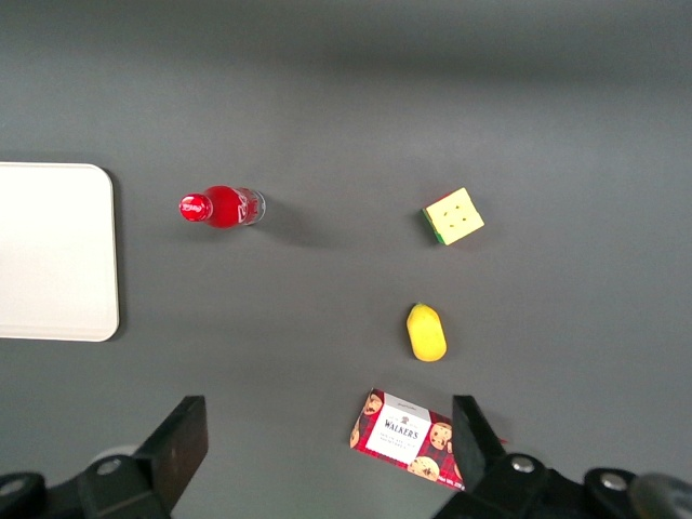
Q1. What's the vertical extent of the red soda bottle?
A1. approx. 7.4 inches

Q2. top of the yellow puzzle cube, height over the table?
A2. approx. 2.3 inches

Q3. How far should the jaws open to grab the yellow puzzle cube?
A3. approx. 2.3 inches

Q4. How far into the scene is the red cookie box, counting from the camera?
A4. approx. 23.0 inches

